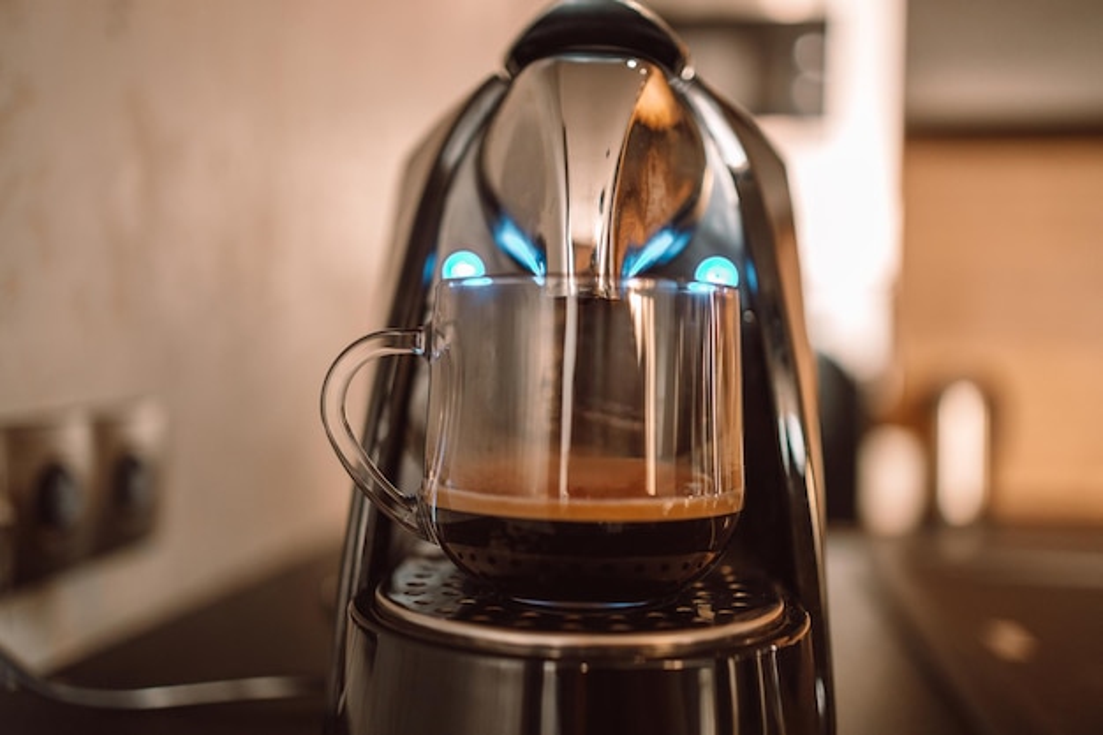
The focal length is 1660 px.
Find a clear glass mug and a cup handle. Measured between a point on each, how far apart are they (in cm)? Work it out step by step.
Clear glass mug: pixel (566, 432), depth ≈ 38.9 cm
Cup handle: pixel (347, 434), depth ≈ 41.7 cm
Difference across the image ≈ 5.5 cm
Depth difference = 41.7 - 38.9 = 2.8 cm
Total distance = √(difference across the image² + depth difference²) = √(5.5² + 2.8²) = 6.2 cm
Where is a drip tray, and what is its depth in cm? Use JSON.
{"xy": [577, 630], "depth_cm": 38.3}
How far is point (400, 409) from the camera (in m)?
0.452
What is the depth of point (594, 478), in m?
0.388
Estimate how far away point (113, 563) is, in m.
0.595
